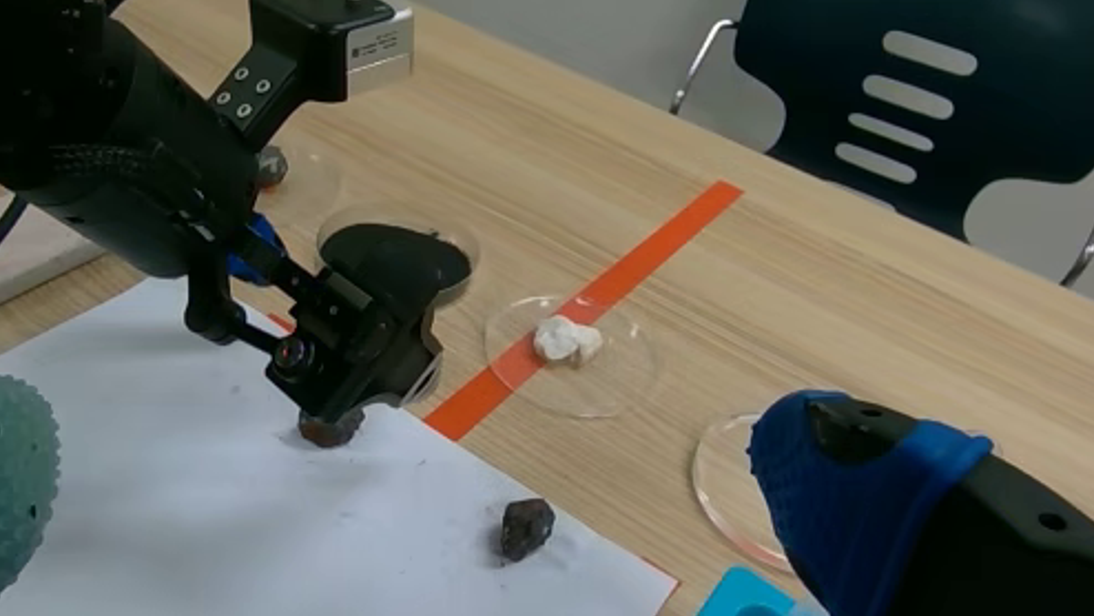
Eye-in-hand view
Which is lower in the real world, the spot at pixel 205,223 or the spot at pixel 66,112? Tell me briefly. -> The one that's lower is the spot at pixel 205,223.
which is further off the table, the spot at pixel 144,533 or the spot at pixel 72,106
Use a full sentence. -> Of the spot at pixel 144,533 and the spot at pixel 72,106, the spot at pixel 72,106 is higher.
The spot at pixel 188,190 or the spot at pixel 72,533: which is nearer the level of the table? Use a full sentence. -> Of the spot at pixel 188,190 and the spot at pixel 72,533, the spot at pixel 72,533 is lower.
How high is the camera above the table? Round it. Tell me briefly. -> The lens's height over the table is 29 centimeters.
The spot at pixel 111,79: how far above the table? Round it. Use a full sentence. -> Relative to the table, the height of the spot at pixel 111,79 is 18 centimeters.
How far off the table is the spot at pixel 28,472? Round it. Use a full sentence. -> Relative to the table, the height of the spot at pixel 28,472 is 21 centimeters.
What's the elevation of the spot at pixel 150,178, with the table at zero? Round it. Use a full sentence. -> Relative to the table, the height of the spot at pixel 150,178 is 15 centimeters.
